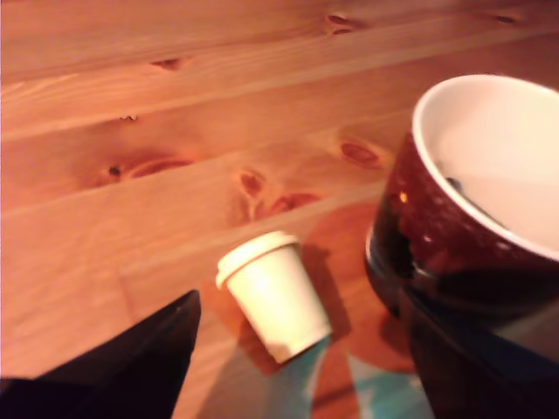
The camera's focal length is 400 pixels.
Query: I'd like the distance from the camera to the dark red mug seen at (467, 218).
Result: approx. 0.110 m
